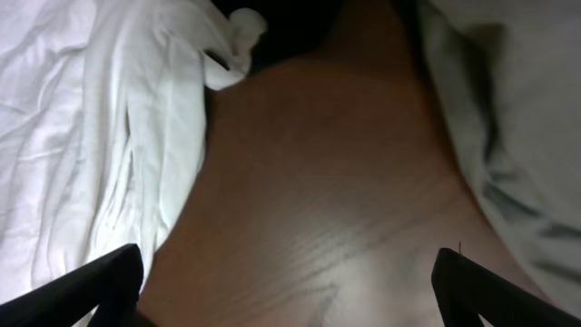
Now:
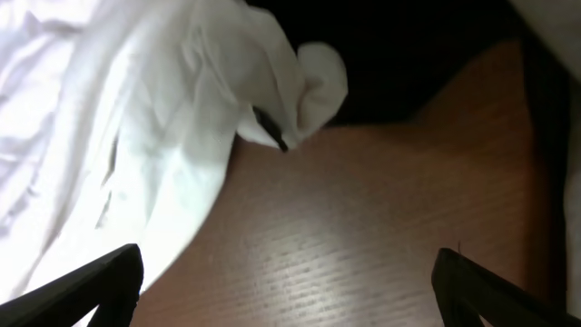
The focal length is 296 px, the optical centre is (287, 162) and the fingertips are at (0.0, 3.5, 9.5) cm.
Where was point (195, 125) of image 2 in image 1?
[176, 82]
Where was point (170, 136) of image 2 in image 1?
[161, 95]
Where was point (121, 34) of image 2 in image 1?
[114, 34]
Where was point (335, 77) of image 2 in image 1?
[254, 23]
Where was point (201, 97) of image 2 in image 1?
[175, 61]
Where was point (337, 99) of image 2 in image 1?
[253, 35]
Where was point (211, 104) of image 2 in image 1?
[183, 64]
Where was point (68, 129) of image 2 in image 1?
[94, 106]
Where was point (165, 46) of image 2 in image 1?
[142, 32]
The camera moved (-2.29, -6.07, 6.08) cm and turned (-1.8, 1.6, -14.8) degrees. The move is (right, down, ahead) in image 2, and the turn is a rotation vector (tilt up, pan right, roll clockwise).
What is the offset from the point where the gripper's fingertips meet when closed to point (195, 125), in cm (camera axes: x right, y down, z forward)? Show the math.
Match in image 1: (176, 82)
Lens distortion: small
With the camera's turn undone = (176, 82) rotated by (1.8, -1.6, 14.8) degrees = (191, 44)
Disparity in y = 44 - 125 = -81 px
Pixels from centre = 44 - 162 = -118 px
Depth = (focal length · move down - pixels from centre · move ahead) / disparity = (296 · (-6.07) - (-118) · 6.08) / (-81) = (-1796.72 - (-717.44)) / (-81) = -1079.28 / (-81) = 13.3 cm
Right of the camera = (x - centre x) · depth / focal length = (195 - 287) · 13.3 / 296 = -4.1 cm
Down from the camera = (y - centre y) · depth / focal length = (125 - 162) · 13.3 / 296 = -1.7 cm
Offset = (right, down, depth) - fingertips = (-4.1, -1.7, 13.3) - (0.0, 3.5, 9.5) = (-4.1, -5.2, 3.8) cm
Would closing now pinch that exact spot? no
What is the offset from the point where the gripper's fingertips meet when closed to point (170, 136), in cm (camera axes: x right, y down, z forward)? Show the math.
Match in image 1: (161, 95)
Lens distortion: small
With the camera's turn undone = (161, 95) rotated by (1.8, -1.6, 14.8) degrees = (173, 53)
Disparity in y = 53 - 136 = -83 px
Pixels from centre = 53 - 162 = -109 px
Depth = (focal length · move down - pixels from centre · move ahead) / disparity = (296 · (-6.07) - (-109) · 6.08) / (-83) = (-1796.72 - (-662.72)) / (-83) = -1134 / (-83) = 13.7 cm
Right of the camera = (x - centre x) · depth / focal length = (170 - 287) · 13.7 / 296 = -5.4 cm
Down from the camera = (y - centre y) · depth / focal length = (136 - 162) · 13.7 / 296 = -1.2 cm
Offset = (right, down, depth) - fingertips = (-5.4, -1.2, 13.7) - (0.0, 3.5, 9.5) = (-5.4, -4.7, 4.2) cm
Would closing now pinch that exact spot? no
